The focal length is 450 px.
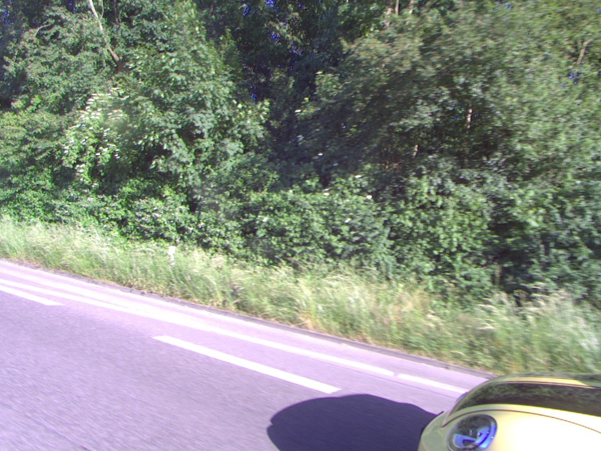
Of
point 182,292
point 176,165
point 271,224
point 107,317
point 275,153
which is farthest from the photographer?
point 275,153

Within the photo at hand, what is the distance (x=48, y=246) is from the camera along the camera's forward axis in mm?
13588

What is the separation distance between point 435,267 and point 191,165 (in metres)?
9.04

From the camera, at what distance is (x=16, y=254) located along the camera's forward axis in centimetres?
1528

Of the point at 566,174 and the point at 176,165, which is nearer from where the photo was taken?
the point at 566,174

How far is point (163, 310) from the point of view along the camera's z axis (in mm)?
9409

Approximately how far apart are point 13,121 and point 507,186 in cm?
2182

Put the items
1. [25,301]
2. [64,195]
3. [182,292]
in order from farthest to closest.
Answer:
[64,195] > [182,292] > [25,301]

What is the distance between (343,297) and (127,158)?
1057 cm

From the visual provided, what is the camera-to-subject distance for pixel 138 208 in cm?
1650

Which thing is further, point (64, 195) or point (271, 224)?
point (64, 195)

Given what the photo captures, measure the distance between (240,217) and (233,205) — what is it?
759 mm

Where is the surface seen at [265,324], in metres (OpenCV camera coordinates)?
(-0.73, 2.01, 9.43)

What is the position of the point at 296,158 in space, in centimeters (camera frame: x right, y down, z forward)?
(-12, -197, 1418)

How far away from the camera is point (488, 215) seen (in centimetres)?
1083

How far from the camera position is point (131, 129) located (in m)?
16.6

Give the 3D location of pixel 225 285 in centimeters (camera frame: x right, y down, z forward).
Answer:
(-179, 138, 1082)

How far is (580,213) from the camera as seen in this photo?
31.7 feet

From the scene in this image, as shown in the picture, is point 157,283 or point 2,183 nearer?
point 157,283

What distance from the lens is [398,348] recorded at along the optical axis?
26.0 ft

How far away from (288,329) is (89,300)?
13.6 ft

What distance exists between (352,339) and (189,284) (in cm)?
456

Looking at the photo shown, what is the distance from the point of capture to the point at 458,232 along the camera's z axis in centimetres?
1075
